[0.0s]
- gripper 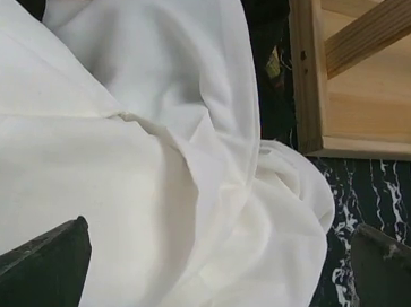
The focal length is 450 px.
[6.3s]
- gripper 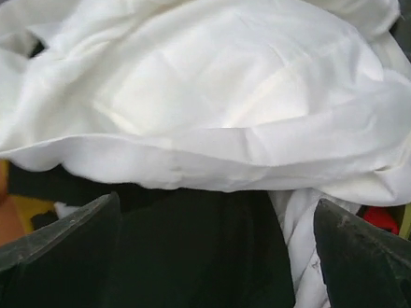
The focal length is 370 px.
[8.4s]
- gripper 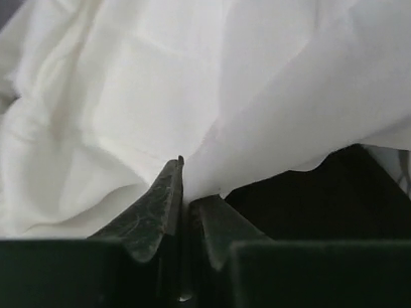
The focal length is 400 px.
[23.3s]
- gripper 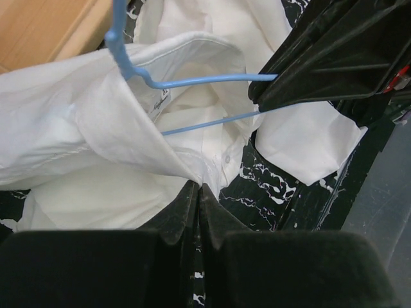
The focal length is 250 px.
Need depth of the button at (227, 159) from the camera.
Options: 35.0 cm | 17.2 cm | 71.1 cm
35.0 cm

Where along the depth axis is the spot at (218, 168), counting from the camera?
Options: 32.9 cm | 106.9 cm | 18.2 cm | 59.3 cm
32.9 cm

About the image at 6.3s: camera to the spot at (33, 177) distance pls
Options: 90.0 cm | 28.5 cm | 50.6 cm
28.5 cm

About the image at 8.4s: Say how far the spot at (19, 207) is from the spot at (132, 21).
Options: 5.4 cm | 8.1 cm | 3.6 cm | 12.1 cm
12.1 cm

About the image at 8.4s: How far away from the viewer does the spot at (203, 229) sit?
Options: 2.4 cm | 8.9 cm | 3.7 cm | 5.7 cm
8.9 cm

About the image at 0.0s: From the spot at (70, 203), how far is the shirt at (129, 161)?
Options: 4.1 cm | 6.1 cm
4.1 cm

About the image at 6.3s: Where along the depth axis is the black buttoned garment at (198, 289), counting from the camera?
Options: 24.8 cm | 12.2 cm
24.8 cm

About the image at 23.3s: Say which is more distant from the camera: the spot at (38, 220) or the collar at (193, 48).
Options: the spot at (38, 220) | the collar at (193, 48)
the spot at (38, 220)

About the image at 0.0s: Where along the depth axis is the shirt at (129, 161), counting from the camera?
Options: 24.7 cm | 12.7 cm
24.7 cm

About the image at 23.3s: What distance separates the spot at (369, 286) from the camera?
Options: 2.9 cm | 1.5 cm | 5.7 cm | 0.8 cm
2.9 cm

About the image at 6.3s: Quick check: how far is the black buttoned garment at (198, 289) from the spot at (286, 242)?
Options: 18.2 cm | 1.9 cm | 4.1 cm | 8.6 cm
8.6 cm

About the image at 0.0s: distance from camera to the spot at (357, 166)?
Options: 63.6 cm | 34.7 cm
63.6 cm

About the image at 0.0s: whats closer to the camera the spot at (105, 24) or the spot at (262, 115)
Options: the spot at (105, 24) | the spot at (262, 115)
the spot at (105, 24)

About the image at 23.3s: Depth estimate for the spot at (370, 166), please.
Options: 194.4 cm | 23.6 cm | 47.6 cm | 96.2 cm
47.6 cm

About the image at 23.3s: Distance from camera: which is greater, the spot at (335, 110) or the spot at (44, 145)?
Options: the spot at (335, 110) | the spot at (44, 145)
the spot at (335, 110)

